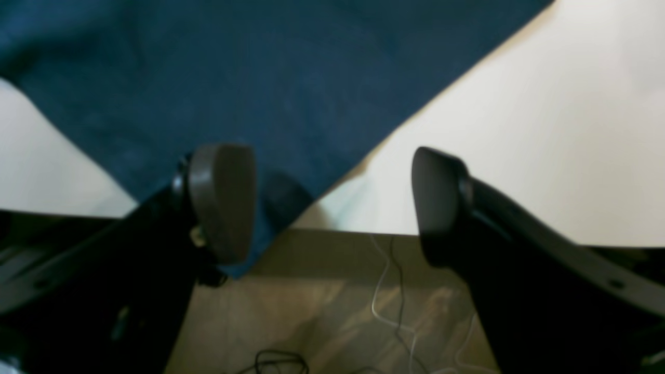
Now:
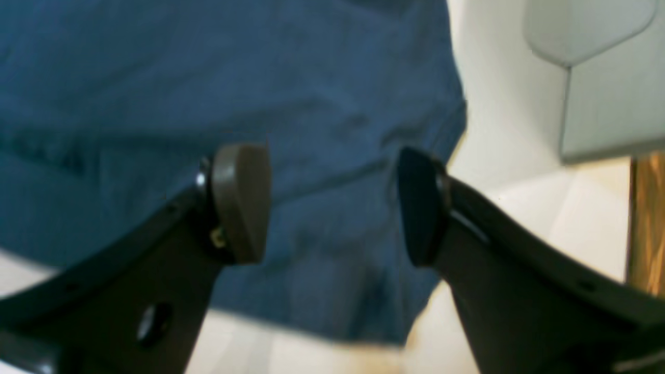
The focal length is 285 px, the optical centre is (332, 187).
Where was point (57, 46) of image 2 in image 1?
out of view
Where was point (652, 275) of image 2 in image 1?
out of view
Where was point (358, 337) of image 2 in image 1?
out of view
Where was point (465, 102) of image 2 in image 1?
out of view
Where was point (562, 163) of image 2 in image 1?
out of view
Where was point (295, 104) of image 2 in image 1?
out of view
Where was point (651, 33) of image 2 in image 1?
out of view
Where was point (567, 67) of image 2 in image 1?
out of view
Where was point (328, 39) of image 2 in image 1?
out of view
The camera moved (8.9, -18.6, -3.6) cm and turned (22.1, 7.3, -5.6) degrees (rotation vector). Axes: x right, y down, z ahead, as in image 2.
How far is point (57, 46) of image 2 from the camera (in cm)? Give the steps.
Match in image 1: out of view, so can't triangulate
Depth ≈ 17.9 cm
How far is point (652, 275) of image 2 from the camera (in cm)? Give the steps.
Match in image 1: out of view, so can't triangulate
Depth ≈ 28.6 cm
